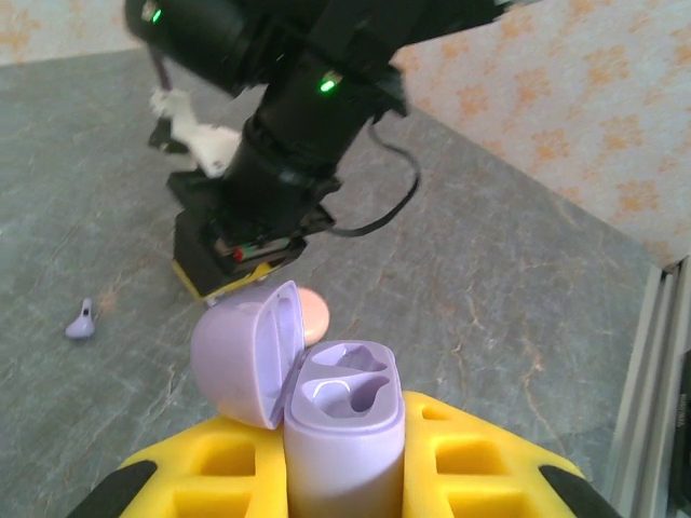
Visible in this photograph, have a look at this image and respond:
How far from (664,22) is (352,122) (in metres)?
0.53

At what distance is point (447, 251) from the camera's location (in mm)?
455

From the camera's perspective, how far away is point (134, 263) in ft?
1.10

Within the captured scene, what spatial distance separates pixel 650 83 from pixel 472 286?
0.39 metres

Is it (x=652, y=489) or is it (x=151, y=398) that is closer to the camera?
(x=151, y=398)

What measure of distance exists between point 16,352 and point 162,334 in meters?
0.09

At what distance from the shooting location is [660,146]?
0.57 meters

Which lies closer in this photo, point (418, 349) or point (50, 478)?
point (50, 478)

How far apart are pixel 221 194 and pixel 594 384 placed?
361mm

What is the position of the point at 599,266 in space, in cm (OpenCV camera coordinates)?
(32.0, 0.8, 52.0)

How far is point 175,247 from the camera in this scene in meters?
0.28

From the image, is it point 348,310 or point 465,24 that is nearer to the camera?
point 465,24

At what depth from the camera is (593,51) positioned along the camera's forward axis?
0.57 meters

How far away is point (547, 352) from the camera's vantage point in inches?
15.53

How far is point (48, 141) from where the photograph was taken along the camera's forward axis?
403 millimetres

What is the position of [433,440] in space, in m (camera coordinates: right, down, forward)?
(0.015, 0.029, 0.068)

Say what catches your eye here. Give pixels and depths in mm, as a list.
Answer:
- lid (246, 354): 64 mm
- charging case (343, 426): 63 mm

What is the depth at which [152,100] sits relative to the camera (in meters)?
0.28
